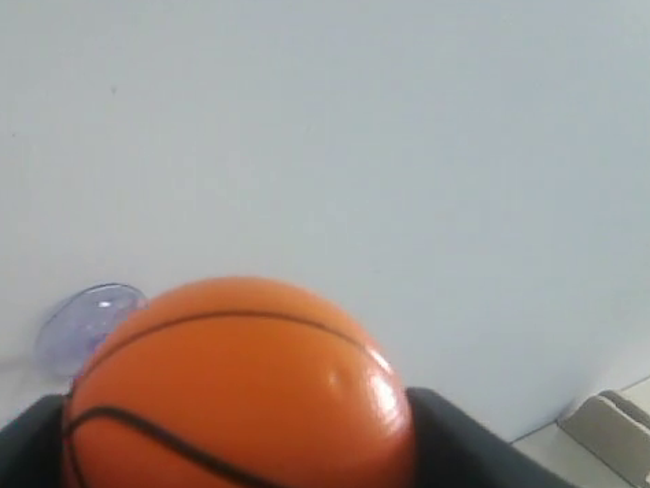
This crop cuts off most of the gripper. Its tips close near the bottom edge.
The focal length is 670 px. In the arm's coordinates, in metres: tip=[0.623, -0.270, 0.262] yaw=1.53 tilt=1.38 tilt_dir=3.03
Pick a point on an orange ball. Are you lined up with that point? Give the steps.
Orange ball: at (237, 458)
Going straight down, the gripper lands at: (244, 470)
Gap right in the picture ≈ -0.008 m
Gap up in the picture ≈ -0.016 m
Picture right, in the arm's axes = (cos(yaw), sin(yaw)) = (cos(1.53), sin(1.53)) = (0.041, 0.999)
Picture up, in the arm's axes = (-sin(yaw), cos(yaw)) = (-0.999, 0.041)
Move = gap right · picture right + gap up · picture up = -0.008 · (0.041, 0.999) + (-0.016) · (-0.999, 0.041) = (0.016, -0.009) m
New position = tip + move = (0.623, -0.270) + (0.016, -0.009) = (0.639, -0.279) m
Length of the move = √(0.016² + (-0.009)²) = 0.018 m
Lined up (within 0.02 m)? 0.018 < 0.02, so yes
